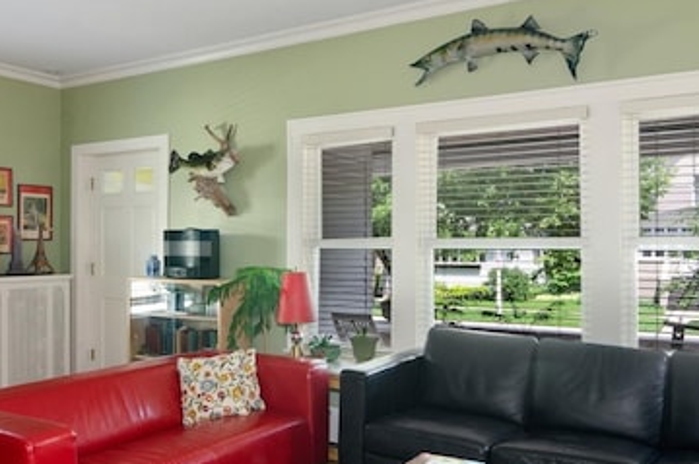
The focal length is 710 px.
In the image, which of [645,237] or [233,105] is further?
[233,105]

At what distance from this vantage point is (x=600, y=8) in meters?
3.87

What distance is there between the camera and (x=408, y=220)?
4438mm

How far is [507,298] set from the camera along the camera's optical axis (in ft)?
13.7

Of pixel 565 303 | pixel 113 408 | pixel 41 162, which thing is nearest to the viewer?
pixel 113 408

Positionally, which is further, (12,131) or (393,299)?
(12,131)

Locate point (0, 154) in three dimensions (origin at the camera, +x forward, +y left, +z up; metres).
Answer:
(5.71, 2.81, 0.62)

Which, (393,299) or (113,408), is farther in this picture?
(393,299)

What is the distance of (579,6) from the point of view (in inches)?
155

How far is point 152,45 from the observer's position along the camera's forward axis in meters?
5.19

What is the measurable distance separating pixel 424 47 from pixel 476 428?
2.33 metres

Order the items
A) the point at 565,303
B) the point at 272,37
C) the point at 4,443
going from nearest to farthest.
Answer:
the point at 4,443
the point at 565,303
the point at 272,37

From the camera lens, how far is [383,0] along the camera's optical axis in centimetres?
429

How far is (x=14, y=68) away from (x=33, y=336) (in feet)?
7.11

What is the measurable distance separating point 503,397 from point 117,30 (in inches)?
135

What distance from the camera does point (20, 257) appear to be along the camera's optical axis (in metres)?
5.77

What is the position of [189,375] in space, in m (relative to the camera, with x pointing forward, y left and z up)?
(3.58, 0.82, -0.74)

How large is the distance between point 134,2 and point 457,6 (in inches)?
75.4

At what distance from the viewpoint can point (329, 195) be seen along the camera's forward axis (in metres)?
4.85

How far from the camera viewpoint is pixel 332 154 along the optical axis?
482 centimetres

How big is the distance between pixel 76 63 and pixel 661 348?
184 inches

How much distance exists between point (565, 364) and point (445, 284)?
1.06m

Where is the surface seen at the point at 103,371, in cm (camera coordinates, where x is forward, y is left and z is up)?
(343, 121, -69)
